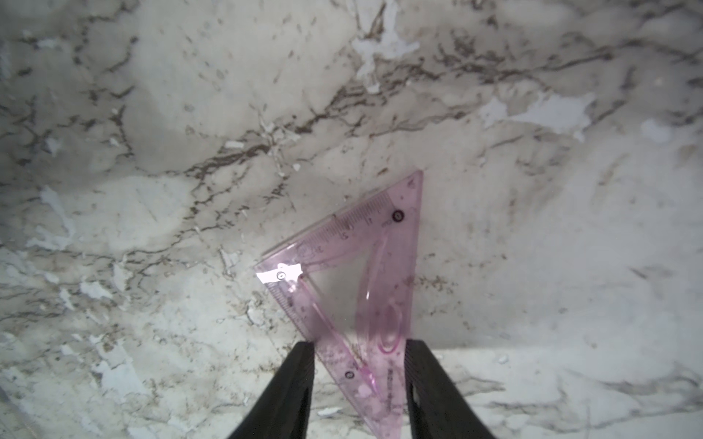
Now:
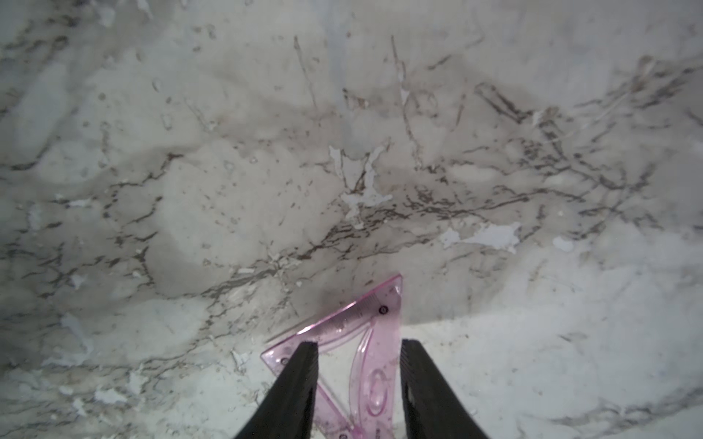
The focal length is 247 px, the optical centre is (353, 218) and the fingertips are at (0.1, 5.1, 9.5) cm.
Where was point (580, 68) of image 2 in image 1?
out of view
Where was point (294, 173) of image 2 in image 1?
[294, 6]
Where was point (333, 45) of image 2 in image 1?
out of view
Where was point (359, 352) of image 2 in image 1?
[367, 267]
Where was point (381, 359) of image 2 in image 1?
[393, 276]
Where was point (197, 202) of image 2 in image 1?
[177, 46]
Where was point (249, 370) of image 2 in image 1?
[239, 275]
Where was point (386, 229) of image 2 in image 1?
[408, 94]
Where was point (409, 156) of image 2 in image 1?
out of view
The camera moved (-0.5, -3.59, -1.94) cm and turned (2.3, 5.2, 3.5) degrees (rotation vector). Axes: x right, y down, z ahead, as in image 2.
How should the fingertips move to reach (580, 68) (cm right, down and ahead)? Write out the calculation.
In image 1: out of view, so can't triangulate
Estimated depth ≈ 8.3 cm
Right of the camera ≈ 7.7 cm
Down from the camera ≈ -4.7 cm
From the fingertips = (right, down, depth) − fingertips = (7.7, -4.7, 8.3) − (0.1, 5.1, 9.5) = (7.6, -9.8, -1.2) cm
Is that point where the fingertips would close? no
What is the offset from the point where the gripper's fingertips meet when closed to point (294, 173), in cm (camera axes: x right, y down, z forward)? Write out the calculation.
In image 1: (294, 6)
Lens distortion: small
Corrected for the turn = (294, 6) rotated by (-2.3, -5.2, -3.5) degrees = (259, 22)
Shift in y = 22 − 173 = -151 px
Pixels from centre = 22 − 218 = -196 px
Depth = (focal length × move down − pixels from centre × move ahead) ÷ shift = (247 × (-3.59) − (-196) × (-1.94)) ÷ (-151) = (-886.73 − 380.24) ÷ (-151) = -1266.97 ÷ (-151) = 8.4 cm
Right of the camera = (x − centre x) × depth ÷ focal length = (294 − 353) × 8.4 ÷ 247 = -2.0 cm
Down from the camera = (y − centre y) × depth ÷ focal length = (173 − 218) × 8.4 ÷ 247 = -1.5 cm
From the fingertips = (right, down, depth) − fingertips = (-2.0, -1.5, 8.4) − (0.1, 5.1, 9.5) = (-2.1, -6.6, -1.1) cm
Is that point where the fingertips would close? no
